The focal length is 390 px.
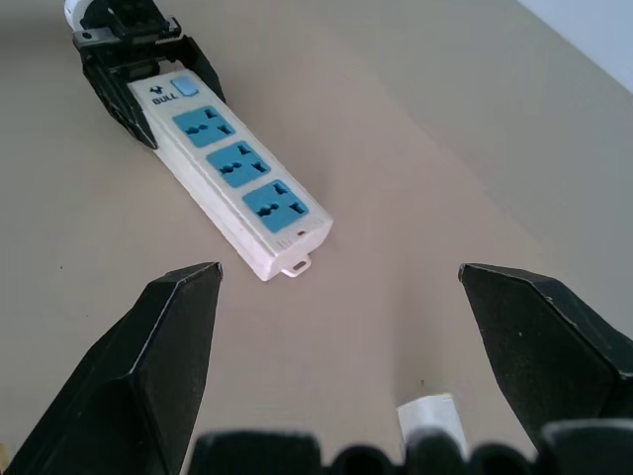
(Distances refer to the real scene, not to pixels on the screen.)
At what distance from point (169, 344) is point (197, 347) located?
0.017 metres

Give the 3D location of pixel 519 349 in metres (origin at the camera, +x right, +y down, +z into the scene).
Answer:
(0.042, 0.023, 0.077)

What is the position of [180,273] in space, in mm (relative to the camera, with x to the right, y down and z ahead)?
(-29, 8, 86)

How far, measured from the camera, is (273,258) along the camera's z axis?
23.7 centimetres

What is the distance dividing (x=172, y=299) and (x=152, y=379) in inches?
0.58

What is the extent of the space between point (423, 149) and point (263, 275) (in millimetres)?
213

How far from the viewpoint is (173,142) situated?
260 millimetres

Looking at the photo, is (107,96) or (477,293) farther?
(107,96)

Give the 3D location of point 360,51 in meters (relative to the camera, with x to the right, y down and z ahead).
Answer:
(0.054, -0.201, 0.422)

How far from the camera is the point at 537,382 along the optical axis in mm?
72

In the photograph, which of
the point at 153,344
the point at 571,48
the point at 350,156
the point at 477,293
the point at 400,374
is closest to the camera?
the point at 153,344

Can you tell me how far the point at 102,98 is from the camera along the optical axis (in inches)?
10.76

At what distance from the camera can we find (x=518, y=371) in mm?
78

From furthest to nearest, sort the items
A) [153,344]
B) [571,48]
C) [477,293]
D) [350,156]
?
[571,48] > [350,156] > [477,293] > [153,344]

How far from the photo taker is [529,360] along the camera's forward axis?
0.074 metres

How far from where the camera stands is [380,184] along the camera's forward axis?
0.340m

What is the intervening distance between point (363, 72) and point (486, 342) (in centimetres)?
37.3

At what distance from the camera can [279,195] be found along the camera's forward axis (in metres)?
0.258

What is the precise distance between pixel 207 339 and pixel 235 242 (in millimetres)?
175

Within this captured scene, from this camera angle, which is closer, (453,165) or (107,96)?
(107,96)

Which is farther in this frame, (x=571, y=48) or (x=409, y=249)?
(x=571, y=48)

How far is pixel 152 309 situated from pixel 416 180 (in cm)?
31.9

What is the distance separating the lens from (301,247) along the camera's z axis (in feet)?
0.835
